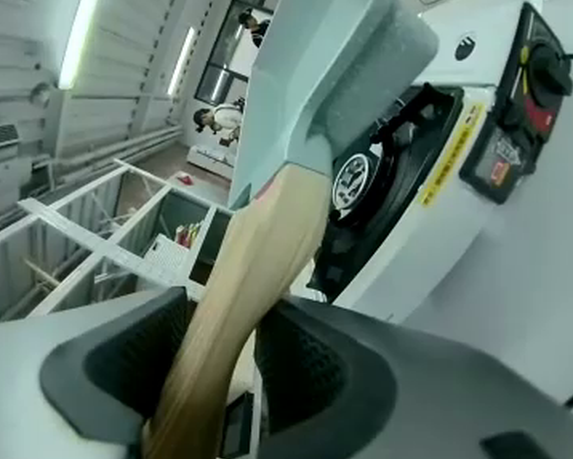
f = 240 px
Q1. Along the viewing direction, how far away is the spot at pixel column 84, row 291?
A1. roughly 0.9 m

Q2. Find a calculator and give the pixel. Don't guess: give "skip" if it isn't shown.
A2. skip

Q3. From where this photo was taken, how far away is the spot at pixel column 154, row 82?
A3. roughly 2.8 m

